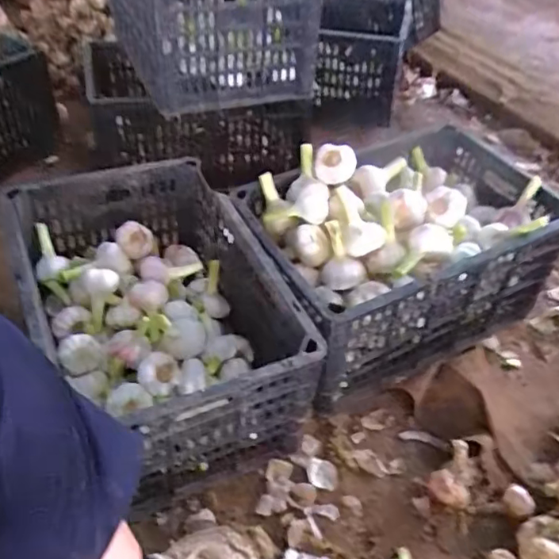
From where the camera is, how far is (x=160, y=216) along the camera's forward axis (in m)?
0.897

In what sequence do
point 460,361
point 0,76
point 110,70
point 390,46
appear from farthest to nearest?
point 390,46 > point 110,70 > point 0,76 > point 460,361

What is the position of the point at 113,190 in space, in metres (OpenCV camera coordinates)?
(-0.255, -0.136, 0.855)

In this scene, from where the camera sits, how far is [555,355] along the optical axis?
0.940 meters

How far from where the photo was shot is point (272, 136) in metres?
1.164

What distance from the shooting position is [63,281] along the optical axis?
2.578 ft

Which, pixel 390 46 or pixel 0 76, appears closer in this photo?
pixel 0 76

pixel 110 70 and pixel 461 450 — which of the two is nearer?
pixel 461 450

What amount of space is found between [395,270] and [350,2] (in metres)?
0.967

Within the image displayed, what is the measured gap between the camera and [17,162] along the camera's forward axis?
1.072 metres

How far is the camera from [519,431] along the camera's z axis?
0.831 m

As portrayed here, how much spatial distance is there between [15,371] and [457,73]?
61.24 inches

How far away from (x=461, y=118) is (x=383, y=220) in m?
0.873

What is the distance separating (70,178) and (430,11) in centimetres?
151.6

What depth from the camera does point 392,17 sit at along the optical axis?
1.727m

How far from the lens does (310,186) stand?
81.8 cm

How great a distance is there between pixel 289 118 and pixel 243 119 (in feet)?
0.338

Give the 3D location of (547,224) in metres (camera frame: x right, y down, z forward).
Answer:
(0.377, -0.076, 0.784)

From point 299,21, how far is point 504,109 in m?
0.752

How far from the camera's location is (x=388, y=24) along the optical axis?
174.0 centimetres

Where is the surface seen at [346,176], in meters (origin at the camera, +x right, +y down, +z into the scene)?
(0.102, -0.158, 0.859)

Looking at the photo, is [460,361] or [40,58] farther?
[40,58]

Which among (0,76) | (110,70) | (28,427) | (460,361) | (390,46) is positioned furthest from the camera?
(390,46)
